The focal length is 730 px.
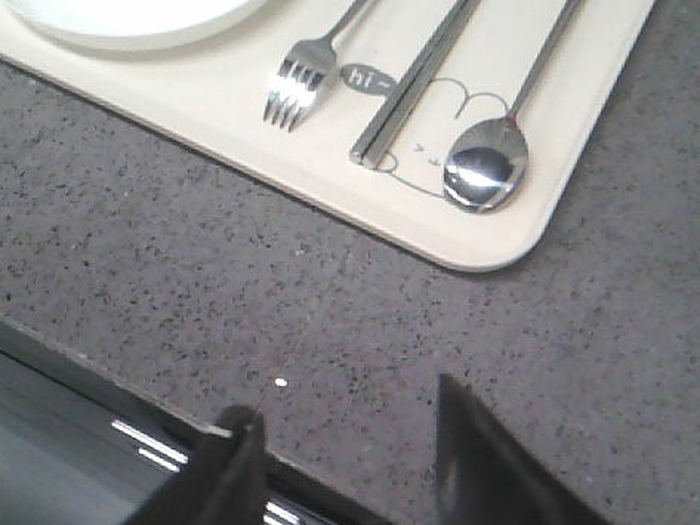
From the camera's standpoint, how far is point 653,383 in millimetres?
301

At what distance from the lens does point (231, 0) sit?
1.295 ft

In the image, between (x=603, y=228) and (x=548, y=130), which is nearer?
(x=603, y=228)

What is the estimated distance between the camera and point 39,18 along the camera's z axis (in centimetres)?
38.1

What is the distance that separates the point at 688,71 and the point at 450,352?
0.682 feet

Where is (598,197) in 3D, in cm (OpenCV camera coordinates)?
(11.7, -3.1, 34.5)

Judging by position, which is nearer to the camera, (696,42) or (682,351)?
(682,351)

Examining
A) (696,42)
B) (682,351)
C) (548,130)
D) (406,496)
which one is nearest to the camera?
(406,496)

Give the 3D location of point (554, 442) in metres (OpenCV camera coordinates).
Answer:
(0.080, 0.071, 0.289)

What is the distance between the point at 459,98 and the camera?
0.373m

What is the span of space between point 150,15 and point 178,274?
6.20 inches

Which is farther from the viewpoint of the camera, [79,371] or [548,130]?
[548,130]

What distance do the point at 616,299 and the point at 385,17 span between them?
0.196m

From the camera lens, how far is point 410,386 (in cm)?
29.9

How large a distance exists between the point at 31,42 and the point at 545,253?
0.936 ft

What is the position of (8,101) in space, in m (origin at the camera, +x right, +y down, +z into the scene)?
(-0.172, -0.081, 0.367)

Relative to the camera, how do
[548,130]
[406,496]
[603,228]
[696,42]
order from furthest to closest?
[696,42] → [548,130] → [603,228] → [406,496]

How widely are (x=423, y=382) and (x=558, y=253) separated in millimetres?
88

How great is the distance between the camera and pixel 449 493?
4.13 inches

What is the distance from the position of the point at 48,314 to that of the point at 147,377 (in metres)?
0.054

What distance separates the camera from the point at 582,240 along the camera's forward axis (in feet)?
1.095

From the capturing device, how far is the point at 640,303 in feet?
1.046

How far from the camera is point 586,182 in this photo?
1.147 feet
